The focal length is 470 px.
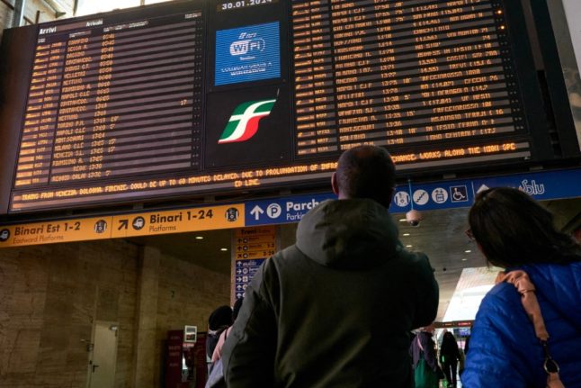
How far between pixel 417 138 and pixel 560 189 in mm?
1633

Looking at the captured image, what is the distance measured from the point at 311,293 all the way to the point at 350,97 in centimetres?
451

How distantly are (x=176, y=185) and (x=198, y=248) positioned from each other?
5.47 metres

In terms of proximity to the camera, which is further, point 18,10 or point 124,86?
point 18,10

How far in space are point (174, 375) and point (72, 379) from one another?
110 inches

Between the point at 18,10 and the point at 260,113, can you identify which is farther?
the point at 18,10

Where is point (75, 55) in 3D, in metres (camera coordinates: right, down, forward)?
(-3.09, -1.99, 6.72)

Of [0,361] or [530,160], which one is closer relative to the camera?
[530,160]

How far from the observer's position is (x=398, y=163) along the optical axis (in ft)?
17.3

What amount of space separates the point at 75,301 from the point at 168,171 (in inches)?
203

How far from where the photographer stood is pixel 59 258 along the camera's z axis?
913 cm

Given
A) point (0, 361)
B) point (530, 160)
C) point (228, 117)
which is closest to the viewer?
point (530, 160)

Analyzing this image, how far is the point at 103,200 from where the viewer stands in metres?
5.92

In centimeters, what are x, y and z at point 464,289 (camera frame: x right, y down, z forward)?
(785, 430, 2109)

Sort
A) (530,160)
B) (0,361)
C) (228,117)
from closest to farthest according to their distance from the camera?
1. (530,160)
2. (228,117)
3. (0,361)

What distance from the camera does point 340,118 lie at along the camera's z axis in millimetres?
5527

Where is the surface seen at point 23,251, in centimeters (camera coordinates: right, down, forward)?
(-474, 102, 831)

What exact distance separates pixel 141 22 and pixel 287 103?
262cm

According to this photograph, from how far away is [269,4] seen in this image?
6312 mm

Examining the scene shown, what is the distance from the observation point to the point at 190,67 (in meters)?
6.26

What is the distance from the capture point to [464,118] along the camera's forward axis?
520 centimetres

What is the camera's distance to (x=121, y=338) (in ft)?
34.4

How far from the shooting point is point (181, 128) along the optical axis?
5.99 meters
